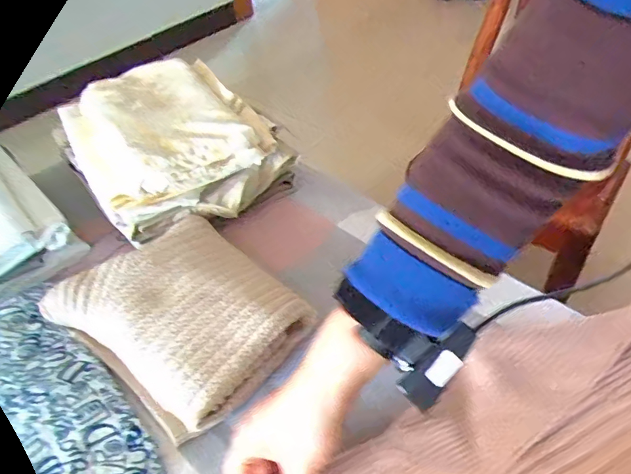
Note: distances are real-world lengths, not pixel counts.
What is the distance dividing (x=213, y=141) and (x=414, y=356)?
0.353 m

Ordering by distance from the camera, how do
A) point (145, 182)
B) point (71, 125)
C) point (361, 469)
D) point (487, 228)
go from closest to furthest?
1. point (487, 228)
2. point (361, 469)
3. point (145, 182)
4. point (71, 125)

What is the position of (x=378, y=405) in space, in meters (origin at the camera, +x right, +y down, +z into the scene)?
(0.054, 0.145, 0.405)

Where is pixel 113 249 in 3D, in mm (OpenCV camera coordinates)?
(-264, 17, 618)

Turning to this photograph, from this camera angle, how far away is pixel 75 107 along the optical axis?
2.200ft

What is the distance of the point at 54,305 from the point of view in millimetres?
508

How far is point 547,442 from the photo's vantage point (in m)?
0.402

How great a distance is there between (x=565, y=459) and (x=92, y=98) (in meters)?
0.694

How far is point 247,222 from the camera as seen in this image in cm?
60.7

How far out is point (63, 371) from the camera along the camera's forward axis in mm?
464

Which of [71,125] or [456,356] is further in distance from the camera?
[71,125]

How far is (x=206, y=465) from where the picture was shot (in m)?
0.422

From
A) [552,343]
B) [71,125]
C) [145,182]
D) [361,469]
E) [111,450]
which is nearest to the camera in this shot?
[361,469]

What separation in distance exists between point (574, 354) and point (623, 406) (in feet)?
0.184

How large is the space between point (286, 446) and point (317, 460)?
0.081ft

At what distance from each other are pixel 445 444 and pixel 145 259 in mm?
354

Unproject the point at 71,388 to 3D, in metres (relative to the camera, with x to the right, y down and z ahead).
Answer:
(-0.233, 0.145, 0.449)

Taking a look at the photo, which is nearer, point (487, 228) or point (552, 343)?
point (487, 228)

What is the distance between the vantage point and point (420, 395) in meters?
0.341

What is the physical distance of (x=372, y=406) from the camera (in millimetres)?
405

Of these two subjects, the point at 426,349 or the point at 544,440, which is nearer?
the point at 426,349

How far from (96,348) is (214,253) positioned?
0.154 metres

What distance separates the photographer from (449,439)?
1.308ft
